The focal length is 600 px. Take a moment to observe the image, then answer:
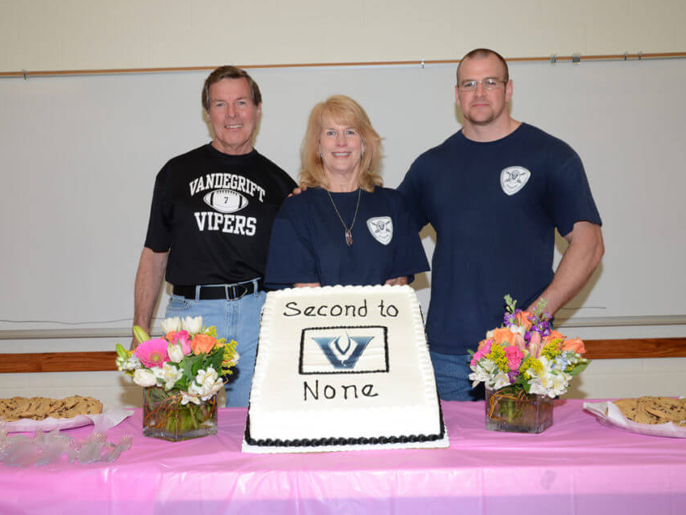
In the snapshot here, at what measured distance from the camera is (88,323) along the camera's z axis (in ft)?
11.8

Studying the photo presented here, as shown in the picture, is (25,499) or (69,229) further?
(69,229)

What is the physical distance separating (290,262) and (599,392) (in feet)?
7.93

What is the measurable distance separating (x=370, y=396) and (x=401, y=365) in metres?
0.13

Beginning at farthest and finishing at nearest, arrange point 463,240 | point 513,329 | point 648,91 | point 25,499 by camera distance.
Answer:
point 648,91 > point 463,240 > point 513,329 > point 25,499

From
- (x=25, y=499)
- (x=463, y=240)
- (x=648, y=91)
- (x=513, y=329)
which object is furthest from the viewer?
(x=648, y=91)

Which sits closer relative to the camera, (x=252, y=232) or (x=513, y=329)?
(x=513, y=329)

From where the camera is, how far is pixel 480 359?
5.34 ft

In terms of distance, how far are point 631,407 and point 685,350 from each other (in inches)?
88.8

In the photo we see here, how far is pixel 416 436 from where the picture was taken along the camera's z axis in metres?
1.47

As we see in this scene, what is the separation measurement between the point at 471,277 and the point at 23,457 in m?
1.55

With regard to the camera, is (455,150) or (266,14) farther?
(266,14)

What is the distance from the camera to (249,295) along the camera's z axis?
2469 millimetres

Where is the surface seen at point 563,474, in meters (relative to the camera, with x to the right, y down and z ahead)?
(0.49, 0.48, 1.34)

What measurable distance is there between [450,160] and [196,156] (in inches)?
43.0

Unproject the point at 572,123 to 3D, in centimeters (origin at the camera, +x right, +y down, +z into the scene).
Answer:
(137, -80, 360)

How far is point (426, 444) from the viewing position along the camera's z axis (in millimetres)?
1472

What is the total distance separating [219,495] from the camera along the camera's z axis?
1338 mm

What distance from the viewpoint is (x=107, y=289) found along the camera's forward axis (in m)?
3.60

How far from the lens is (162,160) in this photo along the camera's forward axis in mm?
3617

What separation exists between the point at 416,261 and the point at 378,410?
79 centimetres

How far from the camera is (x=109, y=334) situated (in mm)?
3559

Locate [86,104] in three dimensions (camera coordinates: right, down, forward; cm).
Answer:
(-154, -91, 360)
